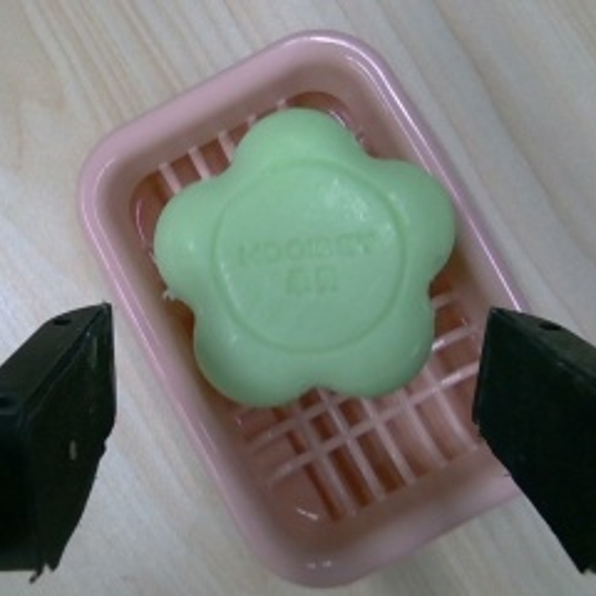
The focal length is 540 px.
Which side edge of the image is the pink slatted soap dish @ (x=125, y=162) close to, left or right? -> left
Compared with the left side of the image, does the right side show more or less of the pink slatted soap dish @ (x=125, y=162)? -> less
